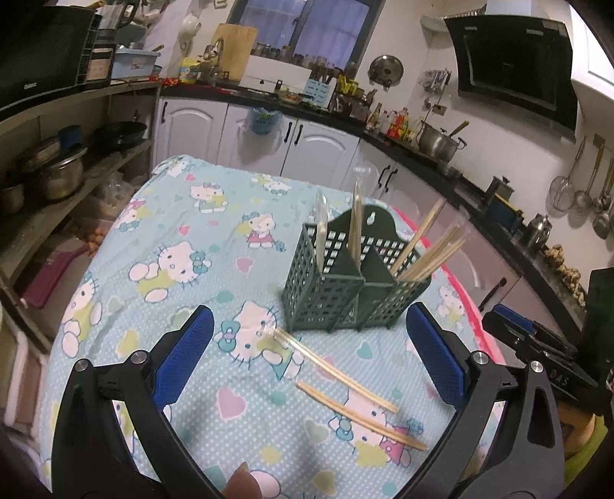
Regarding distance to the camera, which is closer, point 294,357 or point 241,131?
point 294,357

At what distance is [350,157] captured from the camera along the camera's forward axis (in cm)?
140.0

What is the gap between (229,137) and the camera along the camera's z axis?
3.932 feet

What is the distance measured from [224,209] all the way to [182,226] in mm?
107

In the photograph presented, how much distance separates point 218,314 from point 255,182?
1.362 ft

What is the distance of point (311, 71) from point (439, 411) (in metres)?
2.005

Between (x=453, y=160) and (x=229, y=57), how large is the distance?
5.583ft

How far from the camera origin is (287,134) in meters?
1.255

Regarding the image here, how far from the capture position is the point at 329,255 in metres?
0.312

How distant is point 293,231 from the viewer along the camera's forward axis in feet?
1.546

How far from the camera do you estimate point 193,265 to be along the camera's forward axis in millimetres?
320

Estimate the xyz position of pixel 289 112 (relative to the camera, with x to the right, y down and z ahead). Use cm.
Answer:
(-9.6, -73.9, 118.1)

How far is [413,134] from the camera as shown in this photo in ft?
4.916

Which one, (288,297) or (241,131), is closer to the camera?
(288,297)

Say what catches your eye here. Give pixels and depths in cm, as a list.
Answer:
- Hello Kitty cloth (172, 238): 34.5 cm
- green caddy (355, 276): 25.0 cm

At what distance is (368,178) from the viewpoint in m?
1.226

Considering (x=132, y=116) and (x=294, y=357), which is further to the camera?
(x=132, y=116)

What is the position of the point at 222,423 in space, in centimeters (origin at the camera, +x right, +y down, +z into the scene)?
(-8.1, 17.2, 16.8)
